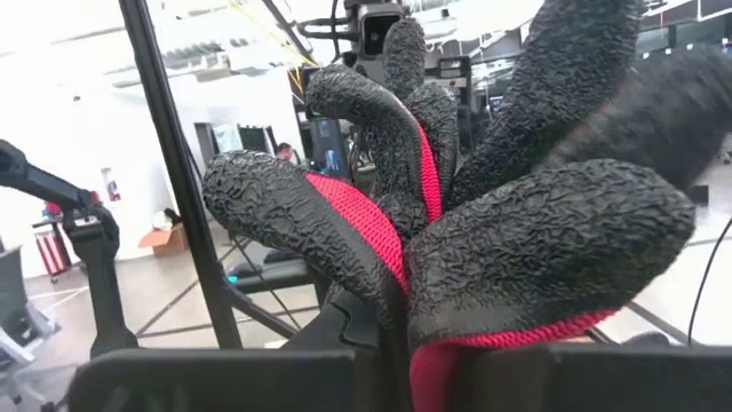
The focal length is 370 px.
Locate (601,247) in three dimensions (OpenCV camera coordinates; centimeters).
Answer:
(3.3, 0.6, 5.2)

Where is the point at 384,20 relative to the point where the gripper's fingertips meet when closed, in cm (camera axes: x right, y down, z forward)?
(1.4, -23.1, 30.6)

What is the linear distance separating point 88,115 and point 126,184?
1026 millimetres

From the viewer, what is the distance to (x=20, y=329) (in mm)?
2323

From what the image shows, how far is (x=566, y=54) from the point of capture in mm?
86

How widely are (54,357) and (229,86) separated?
409.9cm

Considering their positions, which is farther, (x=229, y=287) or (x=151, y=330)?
(x=151, y=330)

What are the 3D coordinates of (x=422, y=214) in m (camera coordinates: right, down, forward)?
(0.016, 0.002, 0.099)

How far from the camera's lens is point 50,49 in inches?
166.64

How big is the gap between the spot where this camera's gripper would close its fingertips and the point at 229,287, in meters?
0.693

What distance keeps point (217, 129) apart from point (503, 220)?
608.8 centimetres

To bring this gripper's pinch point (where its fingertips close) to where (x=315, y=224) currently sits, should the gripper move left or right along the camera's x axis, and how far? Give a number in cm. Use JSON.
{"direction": "left", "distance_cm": 2.0}

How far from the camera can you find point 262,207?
0.070m

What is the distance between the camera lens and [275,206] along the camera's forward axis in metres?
0.070

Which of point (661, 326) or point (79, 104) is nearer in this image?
point (661, 326)

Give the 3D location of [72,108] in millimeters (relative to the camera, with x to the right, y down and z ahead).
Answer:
(-3736, -1293, 4716)

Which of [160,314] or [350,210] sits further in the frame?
[160,314]

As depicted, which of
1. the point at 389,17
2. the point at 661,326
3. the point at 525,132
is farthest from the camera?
the point at 661,326

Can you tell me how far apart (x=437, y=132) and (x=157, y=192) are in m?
6.333

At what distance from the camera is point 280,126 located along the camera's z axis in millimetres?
5915

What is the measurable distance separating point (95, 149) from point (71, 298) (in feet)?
6.430

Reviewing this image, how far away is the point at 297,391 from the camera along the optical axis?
35mm

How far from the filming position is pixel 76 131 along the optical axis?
15.665 ft

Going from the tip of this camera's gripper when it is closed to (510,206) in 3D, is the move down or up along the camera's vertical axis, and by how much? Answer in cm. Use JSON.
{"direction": "up", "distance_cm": 1.9}

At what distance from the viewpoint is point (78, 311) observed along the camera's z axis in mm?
3826

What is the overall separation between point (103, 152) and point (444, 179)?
6130 millimetres

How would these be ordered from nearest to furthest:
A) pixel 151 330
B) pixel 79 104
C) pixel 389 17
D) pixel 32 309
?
pixel 389 17 → pixel 32 309 → pixel 151 330 → pixel 79 104
